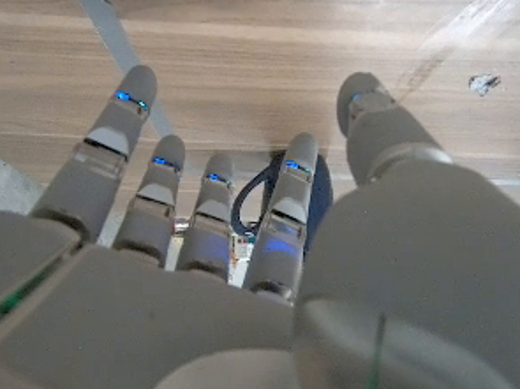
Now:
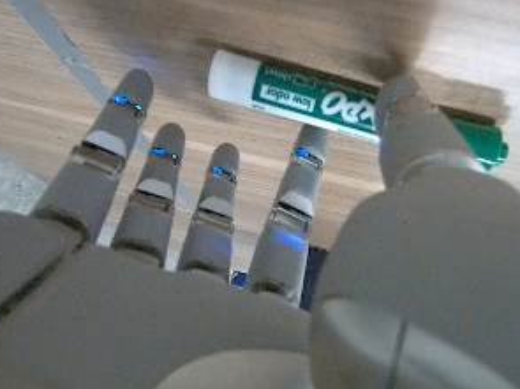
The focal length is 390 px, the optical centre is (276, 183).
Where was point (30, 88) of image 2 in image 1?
out of view
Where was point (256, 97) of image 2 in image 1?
out of view
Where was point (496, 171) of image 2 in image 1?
out of view
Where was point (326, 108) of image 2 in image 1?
out of view
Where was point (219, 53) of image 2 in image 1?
out of view
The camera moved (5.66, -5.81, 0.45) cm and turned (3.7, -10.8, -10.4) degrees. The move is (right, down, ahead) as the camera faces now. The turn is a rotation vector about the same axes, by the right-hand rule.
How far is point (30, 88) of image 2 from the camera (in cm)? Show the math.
Same point in image 1: out of view, so can't triangulate
Estimated depth ≈ 24.9 cm
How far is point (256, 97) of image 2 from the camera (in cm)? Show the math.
Same point in image 1: out of view, so can't triangulate
Estimated depth ≈ 15.4 cm
